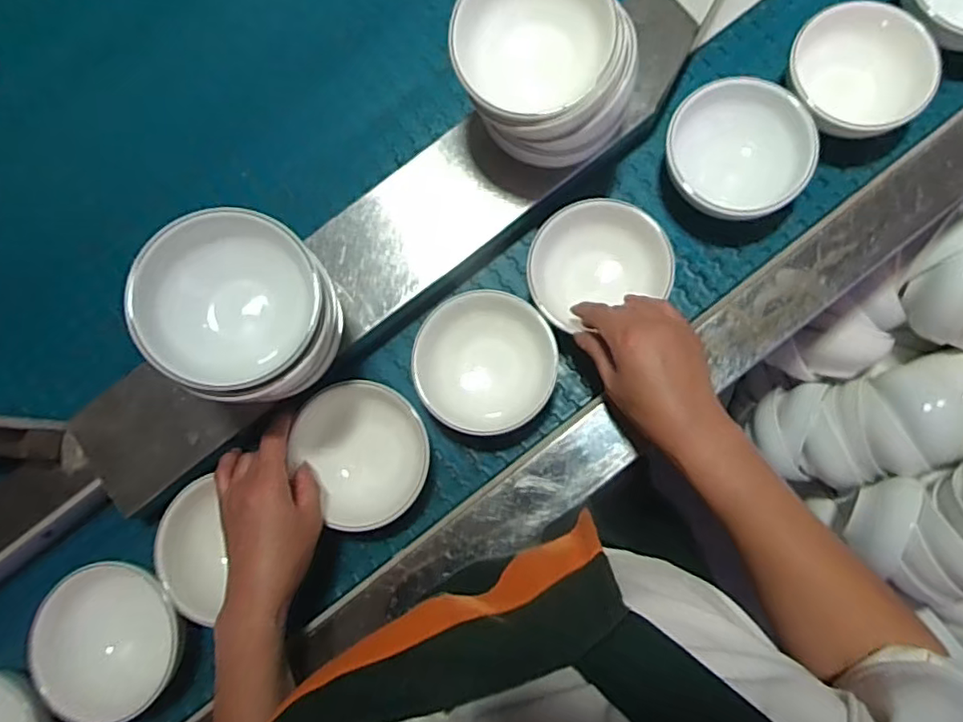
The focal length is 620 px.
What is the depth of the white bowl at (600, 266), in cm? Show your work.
Opposite edges: (526, 266), (675, 266)
Real size: about 12.4 cm
Size in the image = 675 - 526 = 149 px
Distance from the camera = focal length * real size / size in the image = 620 * 12.4 / 149 = 51.6 cm
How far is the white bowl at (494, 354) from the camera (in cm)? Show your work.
Opposite edges: (410, 365), (559, 365)
Real size: about 12.3 cm
Size in the image = 559 - 410 = 149 px
Distance from the camera = focal length * real size / size in the image = 620 * 12.3 / 149 = 51.2 cm
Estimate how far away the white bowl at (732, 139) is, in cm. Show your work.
Opposite edges: (665, 148), (819, 148)
Real size: about 13.2 cm
Size in the image = 819 - 665 = 154 px
Distance from the camera = focal length * real size / size in the image = 620 * 13.2 / 154 = 53.1 cm
